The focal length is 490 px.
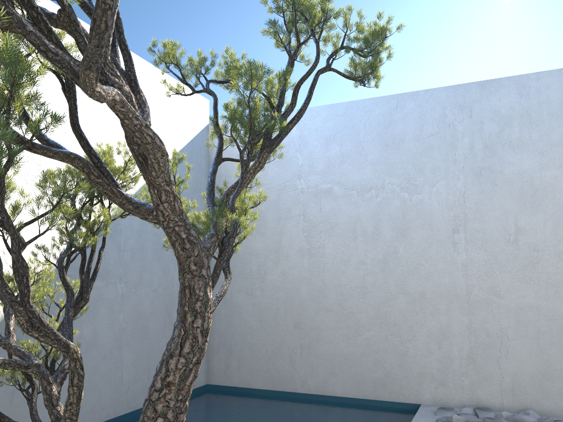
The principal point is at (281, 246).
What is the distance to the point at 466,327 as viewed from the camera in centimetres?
406

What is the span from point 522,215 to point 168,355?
3.32 meters

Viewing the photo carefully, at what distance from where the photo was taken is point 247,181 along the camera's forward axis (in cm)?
206

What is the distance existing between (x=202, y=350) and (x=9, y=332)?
86cm

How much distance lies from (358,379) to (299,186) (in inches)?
74.7

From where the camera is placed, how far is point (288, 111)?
211cm

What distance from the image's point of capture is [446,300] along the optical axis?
414 centimetres

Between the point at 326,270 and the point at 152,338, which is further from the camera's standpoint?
the point at 326,270

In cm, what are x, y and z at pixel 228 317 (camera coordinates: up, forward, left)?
(-73, 497, 54)

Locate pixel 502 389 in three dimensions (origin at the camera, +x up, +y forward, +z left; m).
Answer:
(-1.15, 3.92, -1.78)

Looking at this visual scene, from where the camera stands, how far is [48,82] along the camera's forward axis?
131 inches

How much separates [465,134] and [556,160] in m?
0.73

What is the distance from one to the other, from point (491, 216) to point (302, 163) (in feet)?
5.86

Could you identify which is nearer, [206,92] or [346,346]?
[206,92]

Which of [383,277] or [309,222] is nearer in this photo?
[383,277]

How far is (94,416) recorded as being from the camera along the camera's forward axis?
361 centimetres

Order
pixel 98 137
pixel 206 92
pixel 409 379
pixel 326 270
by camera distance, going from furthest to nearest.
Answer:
1. pixel 326 270
2. pixel 409 379
3. pixel 98 137
4. pixel 206 92

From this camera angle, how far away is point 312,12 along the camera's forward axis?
2.06m

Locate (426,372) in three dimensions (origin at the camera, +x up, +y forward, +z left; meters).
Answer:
(-1.08, 4.16, -1.25)

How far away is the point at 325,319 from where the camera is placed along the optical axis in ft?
14.9

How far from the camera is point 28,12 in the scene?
1418 mm

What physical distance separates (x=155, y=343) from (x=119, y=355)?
46 cm

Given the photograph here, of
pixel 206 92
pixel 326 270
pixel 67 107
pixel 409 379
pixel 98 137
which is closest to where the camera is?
pixel 206 92
